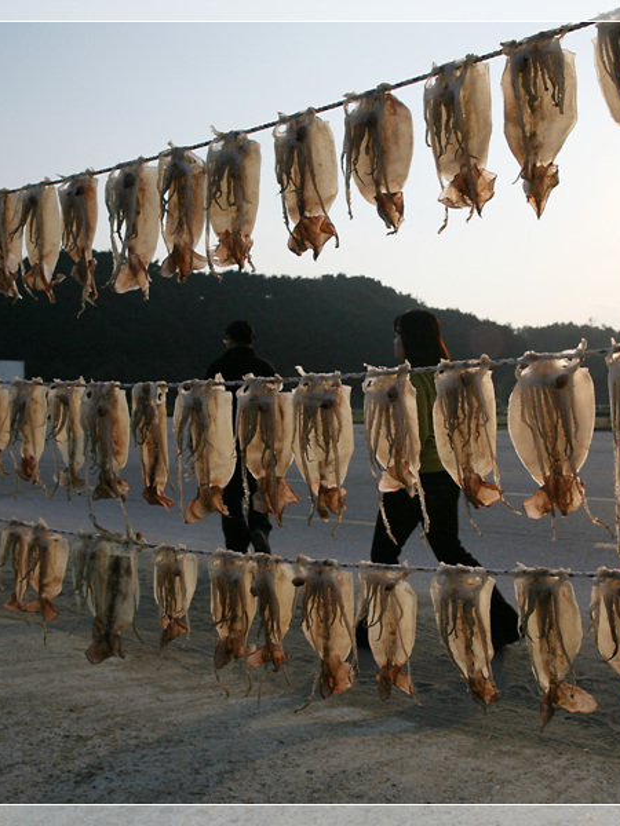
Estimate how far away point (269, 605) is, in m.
2.625
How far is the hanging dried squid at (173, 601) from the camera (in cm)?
288.9
